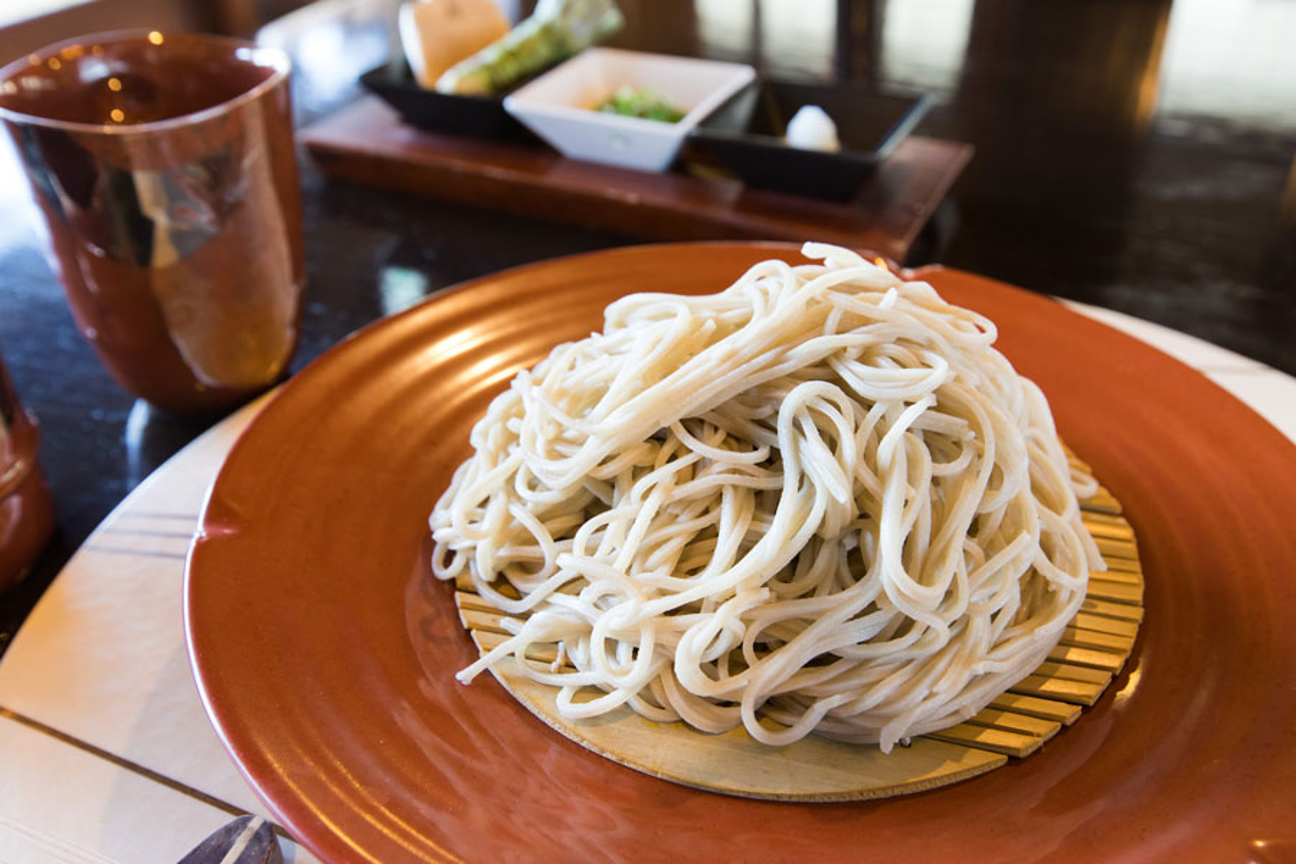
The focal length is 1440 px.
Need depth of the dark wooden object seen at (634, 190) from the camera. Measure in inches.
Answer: 21.0
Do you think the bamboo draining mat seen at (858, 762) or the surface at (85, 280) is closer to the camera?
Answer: bamboo draining mat seen at (858, 762)
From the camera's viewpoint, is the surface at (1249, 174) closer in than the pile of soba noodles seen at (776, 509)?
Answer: Nope
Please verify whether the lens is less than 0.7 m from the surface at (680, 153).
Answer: Yep
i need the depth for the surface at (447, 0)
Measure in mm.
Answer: 634
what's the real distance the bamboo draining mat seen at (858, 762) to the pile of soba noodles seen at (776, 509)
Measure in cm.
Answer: 6.5
